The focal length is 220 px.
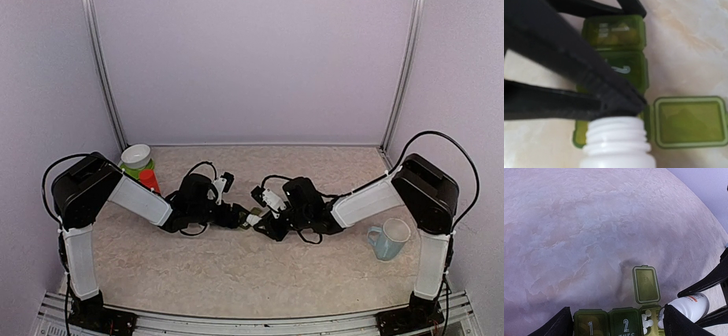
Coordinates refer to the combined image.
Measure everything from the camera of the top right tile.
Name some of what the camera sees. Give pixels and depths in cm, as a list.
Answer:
- containers (618, 37): 13.6 cm
- white bottle (618, 160): 7.8 cm

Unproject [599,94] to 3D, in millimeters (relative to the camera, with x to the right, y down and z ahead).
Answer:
(-6, 4, 82)

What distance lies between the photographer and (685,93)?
14.1cm

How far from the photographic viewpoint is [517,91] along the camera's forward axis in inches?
3.49

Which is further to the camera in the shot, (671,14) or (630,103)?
(671,14)

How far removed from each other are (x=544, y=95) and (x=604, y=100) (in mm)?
27

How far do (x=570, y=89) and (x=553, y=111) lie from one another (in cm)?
6.4

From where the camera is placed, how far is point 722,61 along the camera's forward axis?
0.485 ft

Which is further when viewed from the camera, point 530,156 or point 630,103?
point 530,156

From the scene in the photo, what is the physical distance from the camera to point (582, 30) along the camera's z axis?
0.143 meters

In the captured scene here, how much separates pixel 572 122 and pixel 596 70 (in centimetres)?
7.8

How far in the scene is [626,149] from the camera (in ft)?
0.269

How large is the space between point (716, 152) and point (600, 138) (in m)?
0.078

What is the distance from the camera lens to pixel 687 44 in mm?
158

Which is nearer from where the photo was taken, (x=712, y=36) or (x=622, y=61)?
(x=622, y=61)

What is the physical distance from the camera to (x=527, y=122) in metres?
0.144

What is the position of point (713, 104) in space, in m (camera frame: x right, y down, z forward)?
(0.054, 0.012, 0.115)

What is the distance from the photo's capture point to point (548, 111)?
8.8 centimetres
